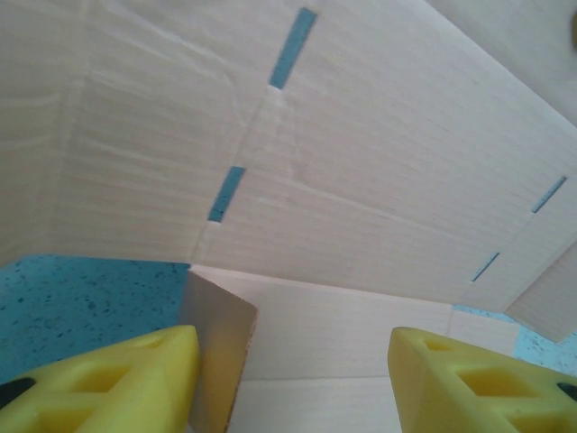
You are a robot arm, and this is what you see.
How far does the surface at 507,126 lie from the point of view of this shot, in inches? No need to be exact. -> 5 in
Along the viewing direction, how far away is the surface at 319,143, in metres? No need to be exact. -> 0.11 m
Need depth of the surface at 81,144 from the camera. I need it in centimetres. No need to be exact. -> 8 cm
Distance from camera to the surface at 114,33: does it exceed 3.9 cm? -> yes
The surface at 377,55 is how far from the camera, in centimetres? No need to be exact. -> 10 cm
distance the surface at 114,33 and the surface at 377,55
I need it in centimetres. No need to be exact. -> 7 cm
